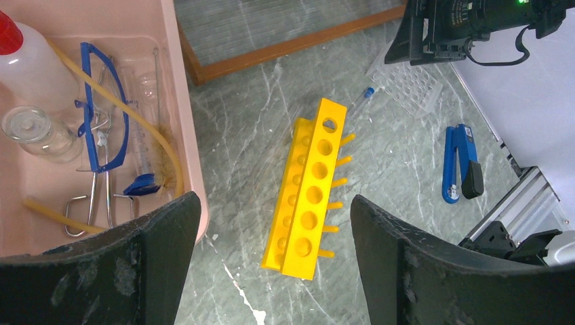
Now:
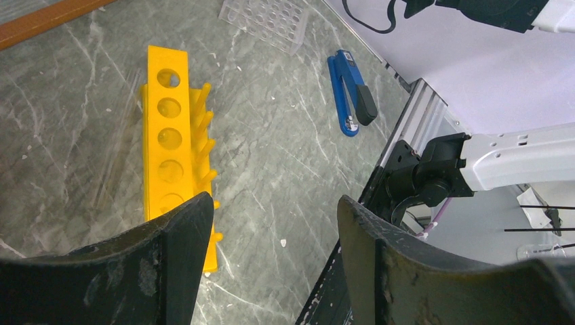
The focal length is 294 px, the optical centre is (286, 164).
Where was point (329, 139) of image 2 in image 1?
[429, 200]
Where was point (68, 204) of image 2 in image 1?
[229, 191]
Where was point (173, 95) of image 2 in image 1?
[329, 139]
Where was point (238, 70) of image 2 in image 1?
[369, 121]
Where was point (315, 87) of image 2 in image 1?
[429, 151]
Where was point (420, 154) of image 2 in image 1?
[515, 242]
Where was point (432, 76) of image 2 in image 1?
[551, 167]
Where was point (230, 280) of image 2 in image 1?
[317, 290]
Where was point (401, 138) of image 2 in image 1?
[498, 219]
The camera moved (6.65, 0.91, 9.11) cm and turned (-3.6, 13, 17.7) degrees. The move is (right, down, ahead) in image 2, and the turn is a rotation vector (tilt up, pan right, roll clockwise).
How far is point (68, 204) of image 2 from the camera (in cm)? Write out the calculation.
Match in image 1: (229, 191)
Lens distortion: small
Corrected for the turn = (229, 191) rotated by (3.6, -13, -17.7) degrees = (166, 202)
Parallax in x = 166 - 68 = 98 px
Pixels from centre = 166 - 286 = -120 px
Depth = (focal length * move right - pixels from centre * move ahead) / parallax = (294 * 6.65 - (-120) * 9.11) / 98 = (1955.1 - (-1093.2)) / 98 = 3048.3 / 98 = 31.1 cm
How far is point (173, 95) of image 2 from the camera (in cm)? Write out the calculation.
Match in image 1: (329, 139)
Lens distortion: small
Corrected for the turn = (329, 139) rotated by (3.6, -13, -17.7) degrees = (251, 119)
Parallax in x = 251 - 173 = 78 px
Pixels from centre = 251 - 286 = -35 px
Depth = (focal length * move right - pixels from centre * move ahead) / parallax = (294 * 6.65 - (-35) * 9.11) / 78 = (1955.1 - (-318.85)) / 78 = 2273.95 / 78 = 29.2 cm
